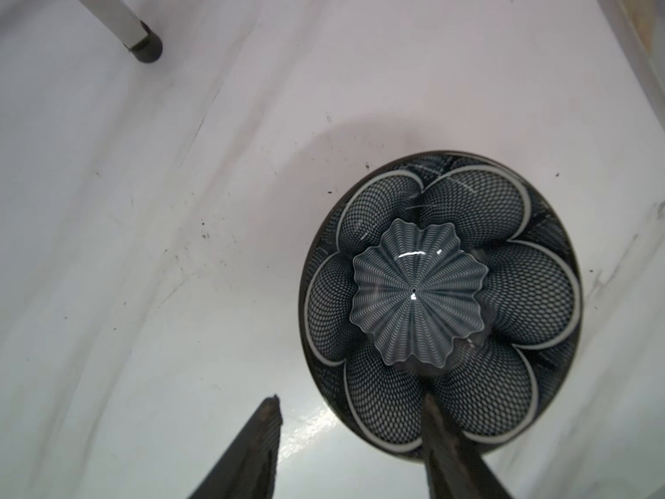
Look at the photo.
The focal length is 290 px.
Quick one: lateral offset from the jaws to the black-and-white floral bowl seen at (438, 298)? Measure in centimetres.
right 5

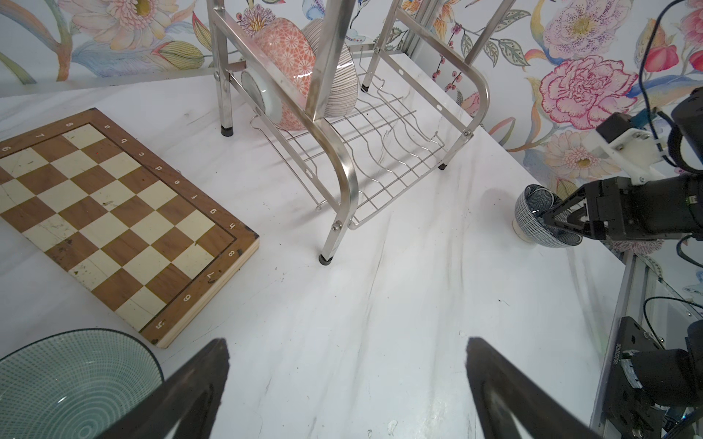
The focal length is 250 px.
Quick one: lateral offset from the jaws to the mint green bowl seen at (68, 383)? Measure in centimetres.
left 20

